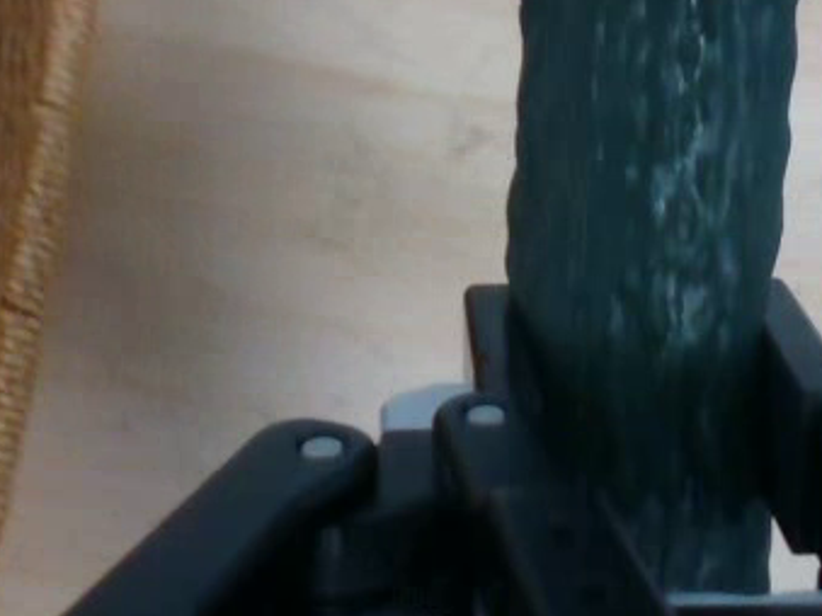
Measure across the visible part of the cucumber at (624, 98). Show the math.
Actual size: about 3.1 cm
Opposite edges: (521, 95), (790, 104)
Apparent size = sqrt((790 - 521)^2 + (104 - 95)^2) = 269 px
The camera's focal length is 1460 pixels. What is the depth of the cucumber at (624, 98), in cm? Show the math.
Distance = focal length * actual size / apparent size = 1460 * 3.1 / 269 = 16.8 cm
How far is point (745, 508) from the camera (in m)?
0.175
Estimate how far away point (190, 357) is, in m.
0.385
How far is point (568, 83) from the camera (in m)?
0.169
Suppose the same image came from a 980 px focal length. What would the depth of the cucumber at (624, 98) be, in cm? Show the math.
Distance = focal length * actual size / apparent size = 980 * 3.1 / 269 = 11.3 cm
